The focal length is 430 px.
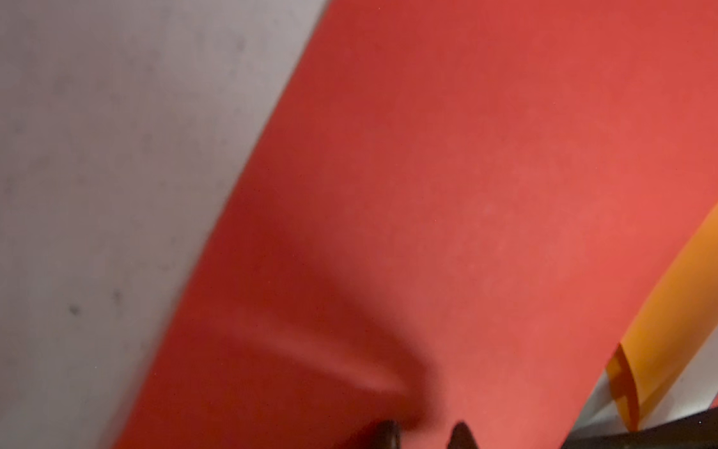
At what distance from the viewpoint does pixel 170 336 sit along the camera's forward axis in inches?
2.70

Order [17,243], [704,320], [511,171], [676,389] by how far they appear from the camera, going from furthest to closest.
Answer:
[676,389]
[704,320]
[511,171]
[17,243]

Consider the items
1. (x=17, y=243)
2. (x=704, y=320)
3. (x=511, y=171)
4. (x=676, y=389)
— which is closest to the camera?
(x=17, y=243)

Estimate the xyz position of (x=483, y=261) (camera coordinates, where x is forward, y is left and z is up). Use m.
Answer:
(0.088, -0.027, -0.007)

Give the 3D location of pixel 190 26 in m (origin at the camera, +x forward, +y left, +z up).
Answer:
(0.055, 0.020, 0.023)

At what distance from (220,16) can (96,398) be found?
0.05 metres

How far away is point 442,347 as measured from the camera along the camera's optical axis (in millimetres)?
94

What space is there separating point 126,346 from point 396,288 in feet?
0.14

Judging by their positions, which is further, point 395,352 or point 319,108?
point 395,352

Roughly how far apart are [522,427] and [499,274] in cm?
5.4

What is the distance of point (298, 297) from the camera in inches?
2.96

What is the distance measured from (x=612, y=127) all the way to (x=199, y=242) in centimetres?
8.0

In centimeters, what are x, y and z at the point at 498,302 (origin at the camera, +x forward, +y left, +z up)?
(9.5, -3.2, -1.6)

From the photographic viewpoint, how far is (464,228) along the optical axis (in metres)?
0.08

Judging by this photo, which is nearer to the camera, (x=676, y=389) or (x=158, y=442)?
(x=158, y=442)

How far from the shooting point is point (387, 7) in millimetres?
62

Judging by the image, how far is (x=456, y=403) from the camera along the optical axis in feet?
0.34

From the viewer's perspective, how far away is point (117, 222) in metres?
0.06

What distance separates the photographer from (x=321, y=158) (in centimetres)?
6.8

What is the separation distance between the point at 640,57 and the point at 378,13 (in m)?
0.06

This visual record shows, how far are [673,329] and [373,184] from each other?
0.449ft

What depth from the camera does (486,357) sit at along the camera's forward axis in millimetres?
101

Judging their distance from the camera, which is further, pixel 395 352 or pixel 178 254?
pixel 395 352
